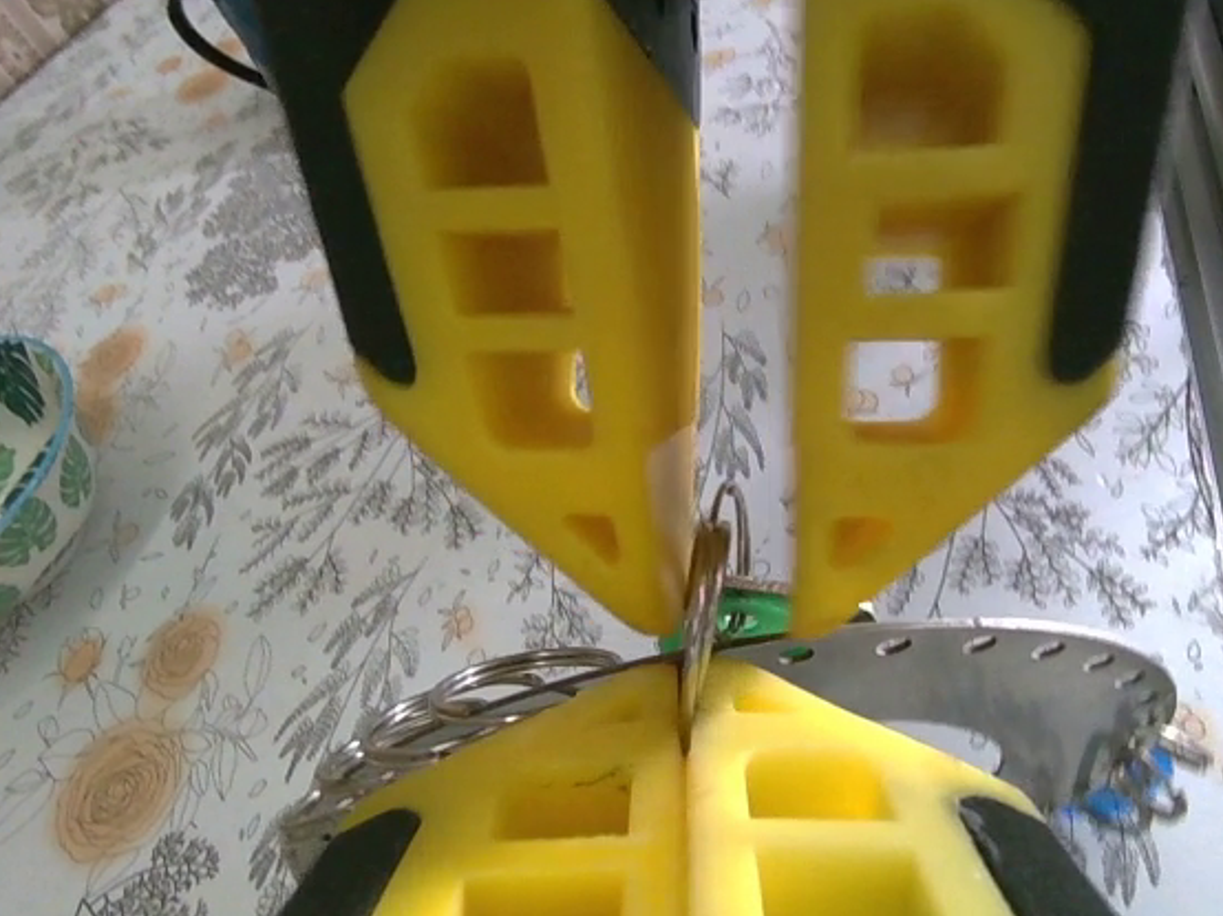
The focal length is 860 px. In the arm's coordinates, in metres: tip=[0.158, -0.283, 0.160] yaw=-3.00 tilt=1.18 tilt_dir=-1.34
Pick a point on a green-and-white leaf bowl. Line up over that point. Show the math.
Green-and-white leaf bowl: at (5, 378)
Spot straight below the gripper: (688, 706)
Gap right in the image: about -0.280 m
Gap up in the image: about 0.181 m
Image right, in the arm's axes = (cos(yaw), sin(yaw)) = (cos(-3.00), sin(-3.00)) = (-0.990, -0.141)
Image up, in the arm's axes = (-sin(yaw), cos(yaw)) = (0.141, -0.990)
Move = gap right * image right + gap up * image up = -0.280 * (-0.990, -0.141) + 0.181 * (0.141, -0.990) = (0.303, -0.140) m
Goal = tip + move = (0.158, -0.283) + (0.303, -0.140) = (0.461, -0.423) m
Length of the move = sqrt(0.303^2 + (-0.140)^2) = 0.334 m
Lined up to begin with (within 0.02 m)? 0.334 >= 0.02, so no
